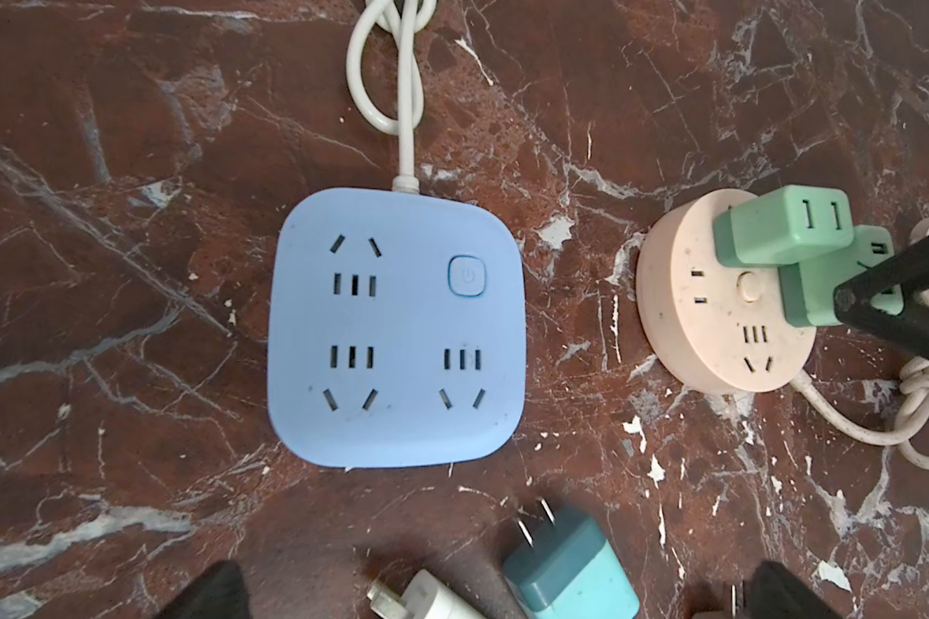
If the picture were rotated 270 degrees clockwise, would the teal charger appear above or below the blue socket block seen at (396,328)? Above
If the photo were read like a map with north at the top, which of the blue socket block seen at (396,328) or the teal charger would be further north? The blue socket block
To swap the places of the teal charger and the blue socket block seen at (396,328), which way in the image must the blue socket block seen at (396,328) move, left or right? Right
